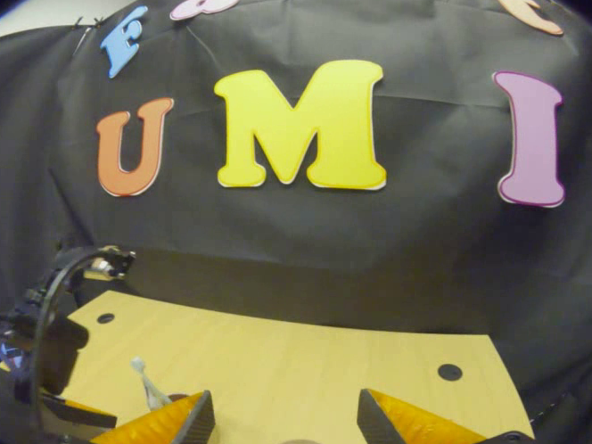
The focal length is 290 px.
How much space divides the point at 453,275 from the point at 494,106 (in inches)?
15.93

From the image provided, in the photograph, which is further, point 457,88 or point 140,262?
point 140,262

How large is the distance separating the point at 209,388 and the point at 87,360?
11.91 inches

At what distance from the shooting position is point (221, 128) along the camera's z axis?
0.62 m

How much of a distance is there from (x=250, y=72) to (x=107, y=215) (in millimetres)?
623

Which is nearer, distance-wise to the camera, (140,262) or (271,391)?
(271,391)

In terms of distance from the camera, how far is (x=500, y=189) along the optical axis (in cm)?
43.8

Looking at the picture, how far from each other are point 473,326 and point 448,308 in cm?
9.7

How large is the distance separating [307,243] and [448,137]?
376mm

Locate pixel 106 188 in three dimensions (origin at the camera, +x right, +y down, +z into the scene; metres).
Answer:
(-0.580, -0.145, 0.743)

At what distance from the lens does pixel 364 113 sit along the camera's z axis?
50.7 centimetres

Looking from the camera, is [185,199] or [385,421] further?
[185,199]

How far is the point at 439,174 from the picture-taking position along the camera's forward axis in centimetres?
47.7

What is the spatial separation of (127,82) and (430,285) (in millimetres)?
1044

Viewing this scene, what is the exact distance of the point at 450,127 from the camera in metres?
0.45

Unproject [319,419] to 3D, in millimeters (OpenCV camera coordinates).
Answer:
(40, 335, 334)

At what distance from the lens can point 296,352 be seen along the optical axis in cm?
51.7

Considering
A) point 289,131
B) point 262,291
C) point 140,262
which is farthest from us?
point 140,262

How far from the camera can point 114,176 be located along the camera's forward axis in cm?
72.8

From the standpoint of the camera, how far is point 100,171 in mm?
740

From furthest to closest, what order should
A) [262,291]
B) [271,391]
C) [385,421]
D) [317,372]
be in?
1. [262,291]
2. [317,372]
3. [271,391]
4. [385,421]

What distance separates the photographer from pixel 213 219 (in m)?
0.66

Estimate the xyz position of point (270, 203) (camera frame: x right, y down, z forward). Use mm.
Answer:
(-54, -45, 609)
